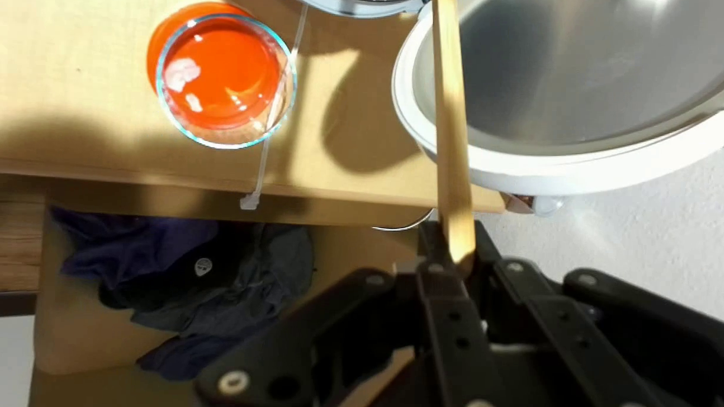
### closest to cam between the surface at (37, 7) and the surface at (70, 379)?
surface at (37, 7)

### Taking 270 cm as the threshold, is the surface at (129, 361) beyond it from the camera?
nope

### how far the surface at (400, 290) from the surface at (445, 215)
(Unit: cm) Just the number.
3.9

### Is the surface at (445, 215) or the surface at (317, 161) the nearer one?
surface at (445, 215)

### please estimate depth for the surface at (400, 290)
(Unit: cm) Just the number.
12.4

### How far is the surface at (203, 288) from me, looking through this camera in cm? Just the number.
94.0

